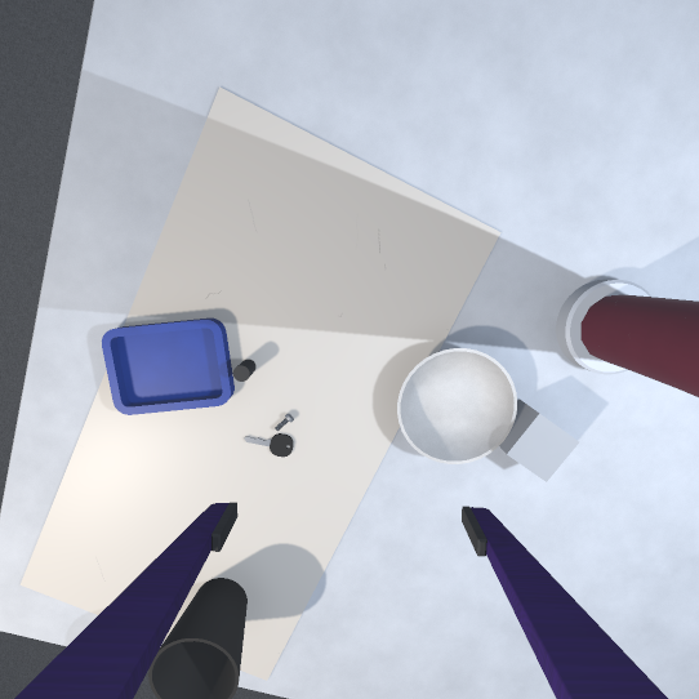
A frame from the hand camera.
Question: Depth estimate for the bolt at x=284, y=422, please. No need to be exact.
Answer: 0.45 m.

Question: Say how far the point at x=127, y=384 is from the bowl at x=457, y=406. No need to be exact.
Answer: 0.32 m.

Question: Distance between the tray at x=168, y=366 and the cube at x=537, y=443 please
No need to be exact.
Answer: 0.35 m.

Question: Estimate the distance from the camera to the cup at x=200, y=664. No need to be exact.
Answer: 0.44 m.

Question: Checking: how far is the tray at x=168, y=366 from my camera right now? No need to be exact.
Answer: 0.44 m.

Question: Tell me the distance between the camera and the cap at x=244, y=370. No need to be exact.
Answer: 0.41 m.

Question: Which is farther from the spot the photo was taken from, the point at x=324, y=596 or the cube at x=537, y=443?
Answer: The point at x=324, y=596.

